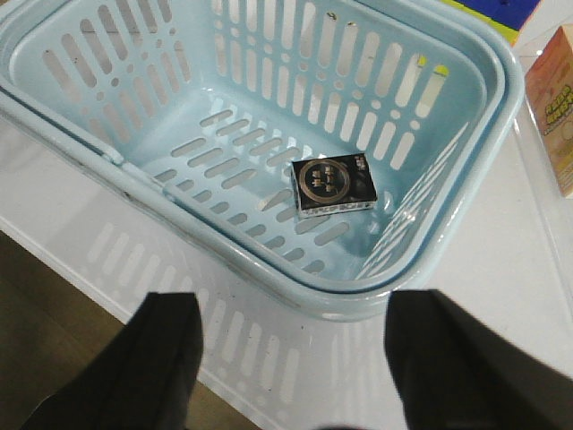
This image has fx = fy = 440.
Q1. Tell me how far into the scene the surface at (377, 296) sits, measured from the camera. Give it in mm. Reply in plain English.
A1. About 212 mm from the camera.

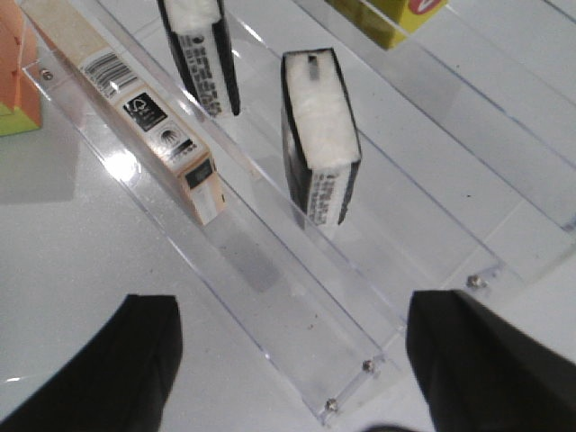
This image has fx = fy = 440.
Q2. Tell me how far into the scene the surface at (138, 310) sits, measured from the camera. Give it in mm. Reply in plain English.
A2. About 105 mm from the camera.

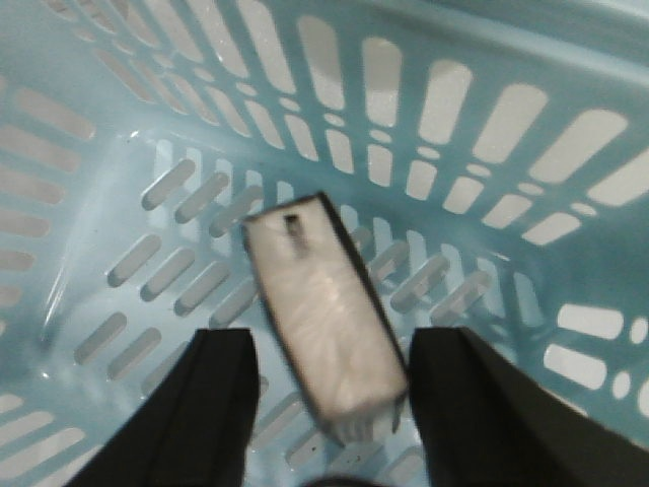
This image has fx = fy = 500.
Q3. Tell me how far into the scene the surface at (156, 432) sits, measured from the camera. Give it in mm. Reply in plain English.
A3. About 81 mm from the camera.

